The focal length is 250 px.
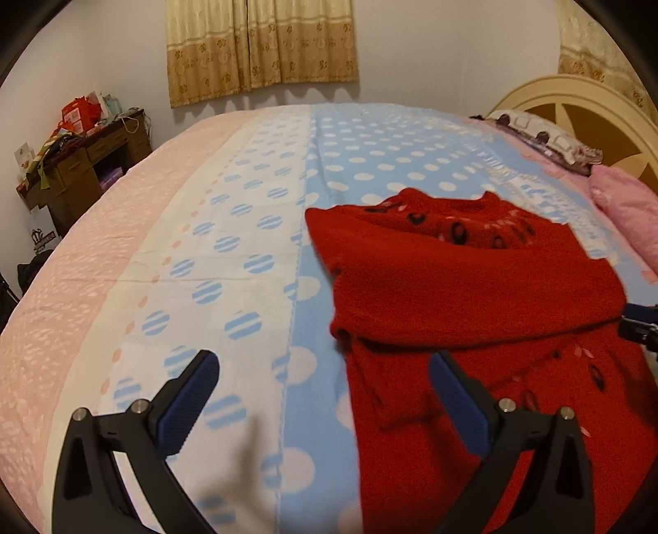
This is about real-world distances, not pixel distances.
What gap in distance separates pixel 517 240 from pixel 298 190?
298 millimetres

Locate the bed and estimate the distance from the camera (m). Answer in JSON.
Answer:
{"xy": [230, 255], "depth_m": 0.253}

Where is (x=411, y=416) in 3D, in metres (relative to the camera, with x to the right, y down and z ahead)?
(0.053, 0.080, 0.127)

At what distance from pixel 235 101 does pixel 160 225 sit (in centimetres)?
191.9

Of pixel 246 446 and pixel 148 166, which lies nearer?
pixel 246 446

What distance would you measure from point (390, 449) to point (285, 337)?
0.356 ft

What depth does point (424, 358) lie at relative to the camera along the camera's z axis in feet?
0.49

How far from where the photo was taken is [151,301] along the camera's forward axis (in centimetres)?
20.8

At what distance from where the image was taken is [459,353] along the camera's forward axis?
0.487 feet

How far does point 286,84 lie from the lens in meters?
1.51

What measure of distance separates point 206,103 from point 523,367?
234.4 centimetres

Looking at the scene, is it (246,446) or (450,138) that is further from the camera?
(450,138)

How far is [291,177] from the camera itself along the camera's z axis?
37.1 centimetres

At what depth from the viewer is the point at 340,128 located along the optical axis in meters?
0.58

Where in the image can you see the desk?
[82, 164]

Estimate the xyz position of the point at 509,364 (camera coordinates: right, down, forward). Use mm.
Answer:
(135, 60, 137)

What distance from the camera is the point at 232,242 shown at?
0.27m

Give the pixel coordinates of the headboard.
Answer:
[584, 119]

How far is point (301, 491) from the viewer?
4.14 inches

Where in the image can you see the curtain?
(259,45)

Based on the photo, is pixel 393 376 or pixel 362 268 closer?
pixel 393 376
